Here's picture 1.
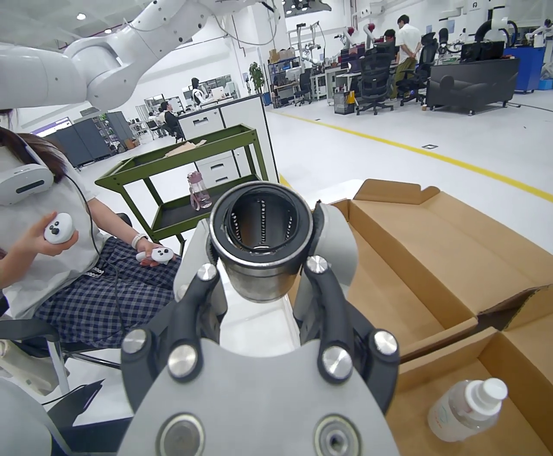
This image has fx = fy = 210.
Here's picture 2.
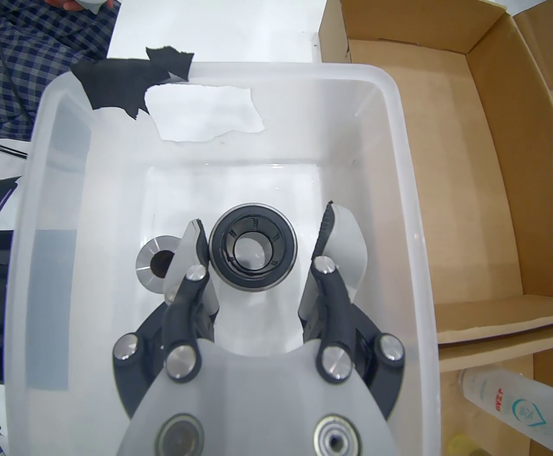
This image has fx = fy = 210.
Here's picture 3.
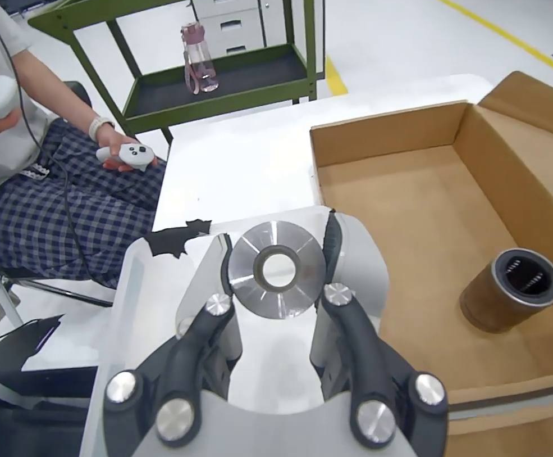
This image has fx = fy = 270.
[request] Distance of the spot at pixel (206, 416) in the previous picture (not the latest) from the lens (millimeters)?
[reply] 47mm
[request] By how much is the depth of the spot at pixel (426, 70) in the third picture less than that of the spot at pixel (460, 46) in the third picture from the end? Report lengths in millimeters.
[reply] 1053mm
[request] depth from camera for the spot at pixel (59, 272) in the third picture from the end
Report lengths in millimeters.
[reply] 580mm
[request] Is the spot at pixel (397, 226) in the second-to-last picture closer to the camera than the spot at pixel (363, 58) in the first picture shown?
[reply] yes
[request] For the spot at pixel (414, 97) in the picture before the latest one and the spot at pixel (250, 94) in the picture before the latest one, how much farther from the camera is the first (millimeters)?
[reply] 102mm
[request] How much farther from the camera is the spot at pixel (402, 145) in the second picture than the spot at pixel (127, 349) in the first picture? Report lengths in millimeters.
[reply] 41mm
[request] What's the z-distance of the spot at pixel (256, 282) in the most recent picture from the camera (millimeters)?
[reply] 102mm
